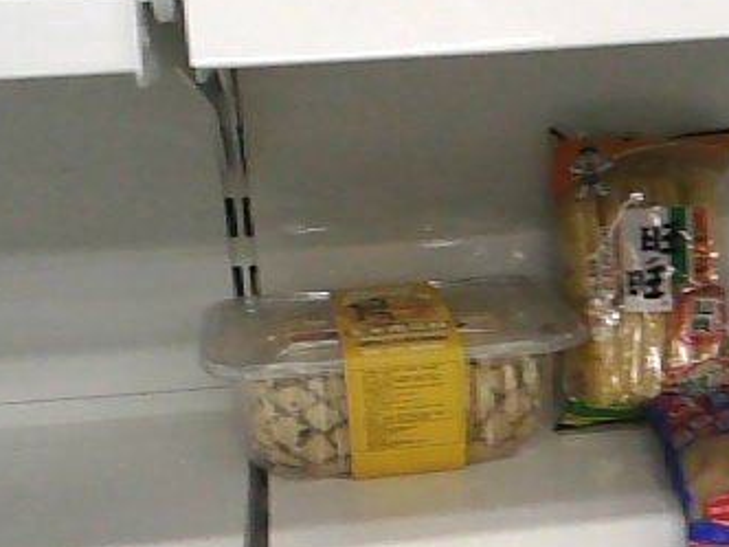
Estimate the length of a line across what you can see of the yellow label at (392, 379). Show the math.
True span ~ 7.3 cm
Edge pixels: (347, 384), (467, 371)
Span in the image = sqrt((467 - 347)**2 + (384 - 371)**2) = 121 px
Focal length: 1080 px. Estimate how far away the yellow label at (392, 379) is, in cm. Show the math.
Depth = focal length * true span / span in the image = 1080 * 7.3 / 121 = 65.2 cm
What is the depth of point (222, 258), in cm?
77.9
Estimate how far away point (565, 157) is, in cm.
75.0
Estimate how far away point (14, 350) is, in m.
0.79
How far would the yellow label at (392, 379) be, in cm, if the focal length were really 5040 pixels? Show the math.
Depth = focal length * true span / span in the image = 5040 * 7.3 / 121 = 304.1 cm
